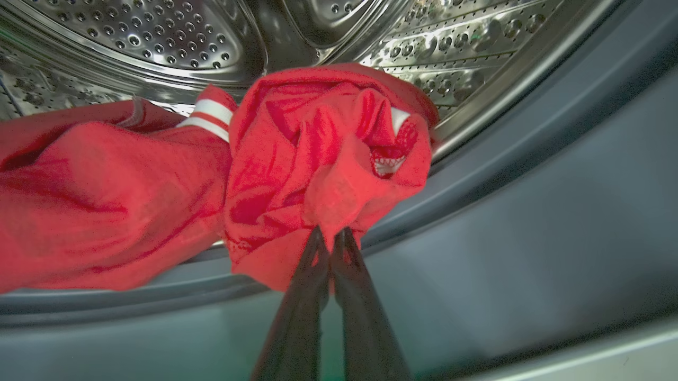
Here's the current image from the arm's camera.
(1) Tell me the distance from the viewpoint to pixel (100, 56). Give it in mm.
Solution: 293 millimetres from the camera.
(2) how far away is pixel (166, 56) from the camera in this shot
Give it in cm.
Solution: 31.7 centimetres from the camera.
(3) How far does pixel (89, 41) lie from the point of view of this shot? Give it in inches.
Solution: Around 11.0 inches.
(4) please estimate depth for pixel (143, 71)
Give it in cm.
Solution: Somewhere near 31.8 centimetres.
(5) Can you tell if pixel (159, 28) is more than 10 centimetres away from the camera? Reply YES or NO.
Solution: YES
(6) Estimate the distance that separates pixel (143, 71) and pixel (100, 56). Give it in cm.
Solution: Looks like 4.4 centimetres.
